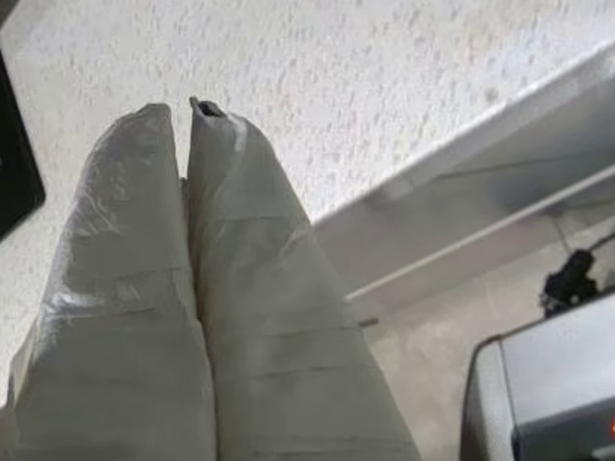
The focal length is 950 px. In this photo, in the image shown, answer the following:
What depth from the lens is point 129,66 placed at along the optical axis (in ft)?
1.575

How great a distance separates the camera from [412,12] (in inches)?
14.28

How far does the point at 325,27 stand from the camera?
15.39 inches

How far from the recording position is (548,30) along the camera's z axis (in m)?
0.328

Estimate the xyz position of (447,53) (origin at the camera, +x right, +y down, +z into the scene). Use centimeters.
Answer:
(4.7, -6.4, 35.5)

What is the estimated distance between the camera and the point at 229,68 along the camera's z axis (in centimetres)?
43.2

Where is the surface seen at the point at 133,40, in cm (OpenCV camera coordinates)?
(-8.9, -9.8, 47.5)

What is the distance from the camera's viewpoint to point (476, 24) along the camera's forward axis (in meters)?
0.345

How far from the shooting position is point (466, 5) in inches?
13.63

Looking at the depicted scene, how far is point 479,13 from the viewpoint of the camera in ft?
1.130

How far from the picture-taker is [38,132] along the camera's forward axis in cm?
54.9

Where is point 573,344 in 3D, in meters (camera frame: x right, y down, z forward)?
(0.264, 0.116, 1.067)
